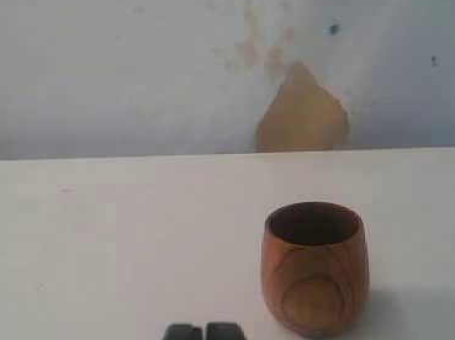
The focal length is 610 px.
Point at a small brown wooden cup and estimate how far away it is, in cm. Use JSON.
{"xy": [313, 259], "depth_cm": 39.2}
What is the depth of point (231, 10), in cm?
74.2
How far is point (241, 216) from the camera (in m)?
0.610
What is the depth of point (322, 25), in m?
0.738
